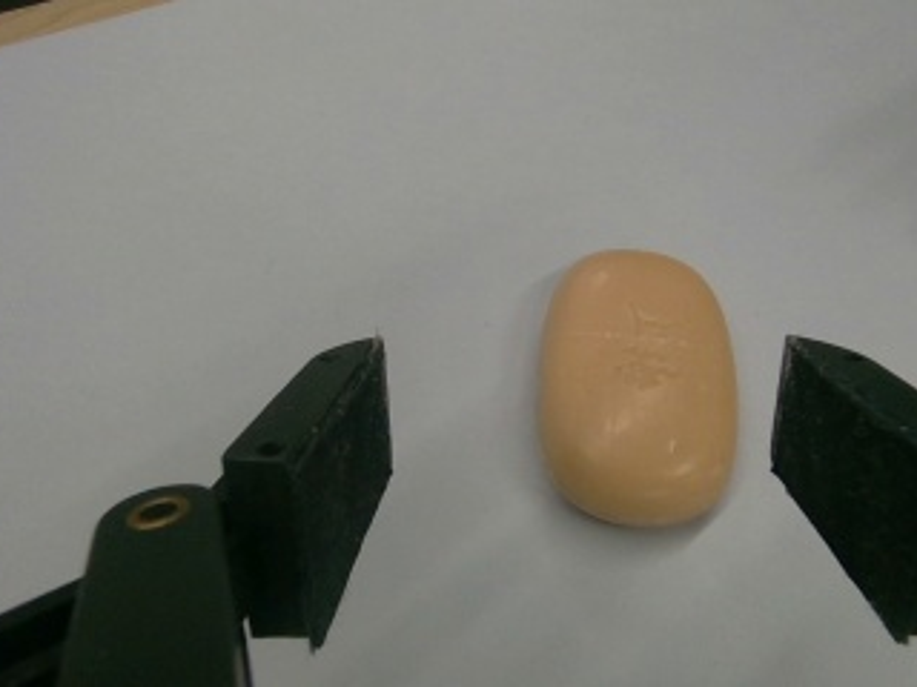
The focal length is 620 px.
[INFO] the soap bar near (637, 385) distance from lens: 17 centimetres.
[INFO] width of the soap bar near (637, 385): 6 centimetres.
